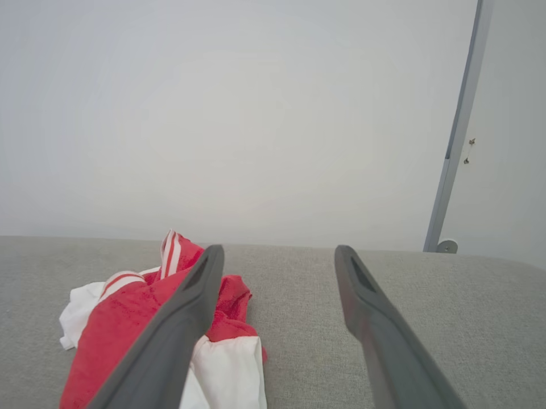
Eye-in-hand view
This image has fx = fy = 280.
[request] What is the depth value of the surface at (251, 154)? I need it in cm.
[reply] About 51.5 cm
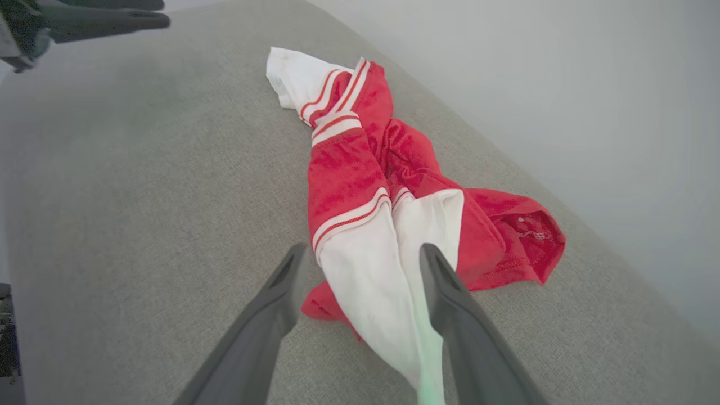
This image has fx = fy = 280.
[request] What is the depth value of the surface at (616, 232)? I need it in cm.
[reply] About 38.2 cm
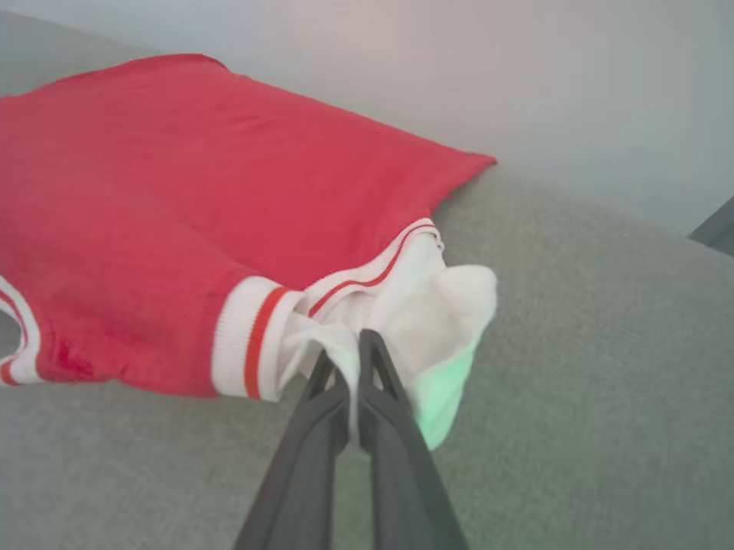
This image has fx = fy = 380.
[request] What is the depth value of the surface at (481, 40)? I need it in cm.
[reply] About 33.2 cm
